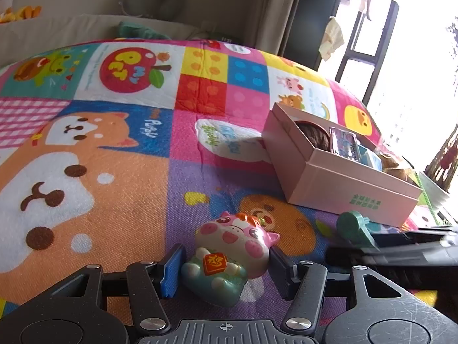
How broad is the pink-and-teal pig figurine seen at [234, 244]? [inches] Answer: 1.6
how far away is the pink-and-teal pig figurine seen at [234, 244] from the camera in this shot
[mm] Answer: 133
